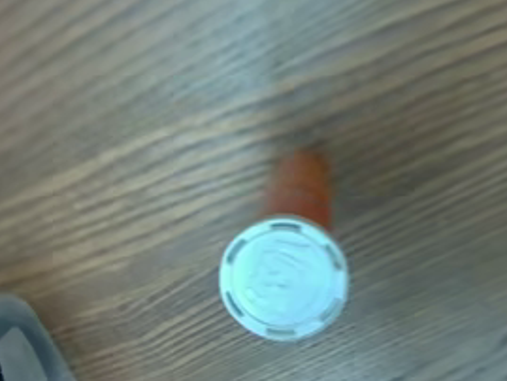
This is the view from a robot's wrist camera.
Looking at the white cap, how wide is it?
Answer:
~3.5 centimetres
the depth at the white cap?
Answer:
~16.4 centimetres
